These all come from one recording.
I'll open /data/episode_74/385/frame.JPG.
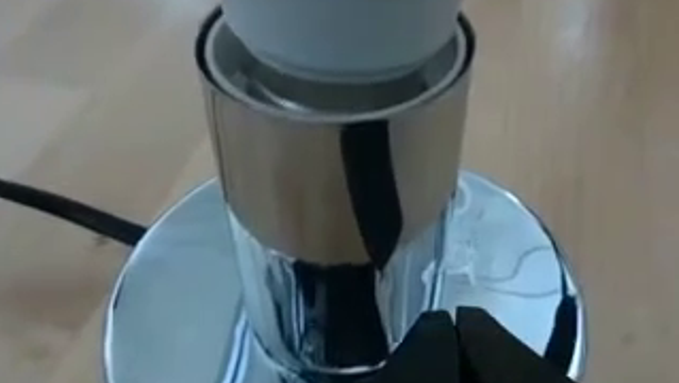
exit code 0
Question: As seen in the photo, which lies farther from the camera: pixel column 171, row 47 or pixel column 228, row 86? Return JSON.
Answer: {"result": "pixel column 171, row 47"}

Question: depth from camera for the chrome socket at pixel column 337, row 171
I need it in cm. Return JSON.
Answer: {"result_cm": 9.3}

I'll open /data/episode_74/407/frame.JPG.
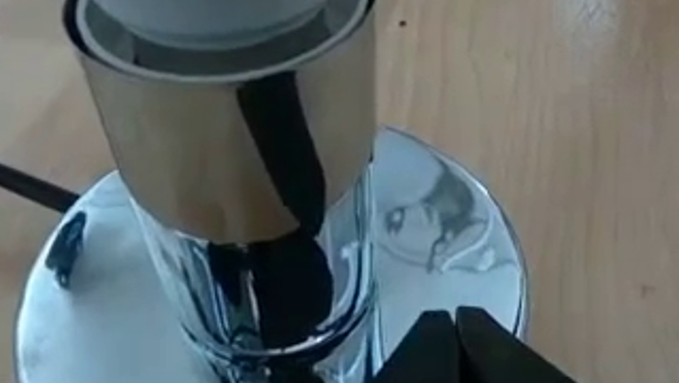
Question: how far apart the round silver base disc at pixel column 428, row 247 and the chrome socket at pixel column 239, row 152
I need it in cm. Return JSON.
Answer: {"result_cm": 7.6}

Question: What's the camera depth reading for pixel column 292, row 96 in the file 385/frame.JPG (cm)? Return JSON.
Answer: {"result_cm": 8.9}

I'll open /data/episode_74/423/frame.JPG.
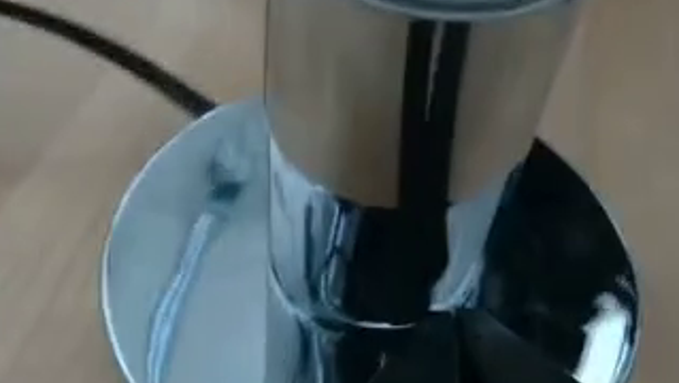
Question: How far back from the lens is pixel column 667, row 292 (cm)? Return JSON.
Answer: {"result_cm": 13.4}

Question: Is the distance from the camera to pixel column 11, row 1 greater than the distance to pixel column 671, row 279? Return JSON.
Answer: {"result": true}

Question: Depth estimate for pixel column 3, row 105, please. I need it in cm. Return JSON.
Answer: {"result_cm": 16.0}

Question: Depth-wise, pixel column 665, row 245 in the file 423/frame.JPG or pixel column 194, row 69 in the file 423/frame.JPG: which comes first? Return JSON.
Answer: {"result": "pixel column 665, row 245 in the file 423/frame.JPG"}

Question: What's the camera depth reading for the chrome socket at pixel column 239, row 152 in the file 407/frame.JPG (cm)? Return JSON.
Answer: {"result_cm": 8.6}

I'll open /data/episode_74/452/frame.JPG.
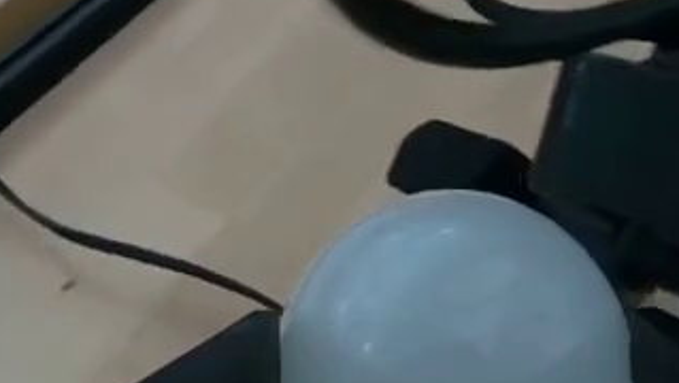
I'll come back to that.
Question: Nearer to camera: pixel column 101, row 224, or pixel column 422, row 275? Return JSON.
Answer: {"result": "pixel column 422, row 275"}

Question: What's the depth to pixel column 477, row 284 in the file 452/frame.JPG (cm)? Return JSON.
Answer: {"result_cm": 10.3}

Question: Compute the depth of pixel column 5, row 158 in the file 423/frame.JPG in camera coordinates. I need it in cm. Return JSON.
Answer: {"result_cm": 14.9}

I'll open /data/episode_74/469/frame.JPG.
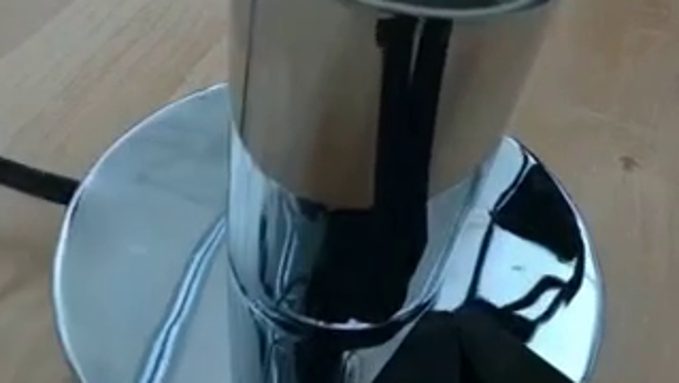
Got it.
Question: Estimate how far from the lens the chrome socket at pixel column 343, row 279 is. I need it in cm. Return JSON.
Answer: {"result_cm": 11.0}

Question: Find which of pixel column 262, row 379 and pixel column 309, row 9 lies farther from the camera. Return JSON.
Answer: {"result": "pixel column 262, row 379"}

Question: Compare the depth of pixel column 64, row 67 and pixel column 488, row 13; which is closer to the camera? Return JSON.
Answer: {"result": "pixel column 488, row 13"}

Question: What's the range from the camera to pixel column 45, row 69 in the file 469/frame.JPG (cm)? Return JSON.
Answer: {"result_cm": 20.9}

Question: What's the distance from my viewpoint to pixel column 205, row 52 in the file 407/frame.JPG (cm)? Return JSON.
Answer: {"result_cm": 7.7}

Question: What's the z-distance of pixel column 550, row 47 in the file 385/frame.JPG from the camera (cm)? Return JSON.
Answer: {"result_cm": 23.8}

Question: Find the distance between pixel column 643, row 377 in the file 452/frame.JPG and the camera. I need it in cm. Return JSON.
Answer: {"result_cm": 9.5}

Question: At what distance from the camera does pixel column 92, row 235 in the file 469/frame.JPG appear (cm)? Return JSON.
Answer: {"result_cm": 15.4}

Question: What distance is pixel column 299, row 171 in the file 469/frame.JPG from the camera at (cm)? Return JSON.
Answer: {"result_cm": 9.8}

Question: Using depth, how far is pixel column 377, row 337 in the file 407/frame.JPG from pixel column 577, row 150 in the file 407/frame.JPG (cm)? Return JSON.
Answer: {"result_cm": 8.1}

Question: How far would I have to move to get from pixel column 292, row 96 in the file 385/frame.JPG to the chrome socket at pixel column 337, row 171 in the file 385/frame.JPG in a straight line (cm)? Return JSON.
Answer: {"result_cm": 1.2}

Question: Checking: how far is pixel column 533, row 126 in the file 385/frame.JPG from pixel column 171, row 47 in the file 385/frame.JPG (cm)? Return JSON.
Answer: {"result_cm": 12.5}

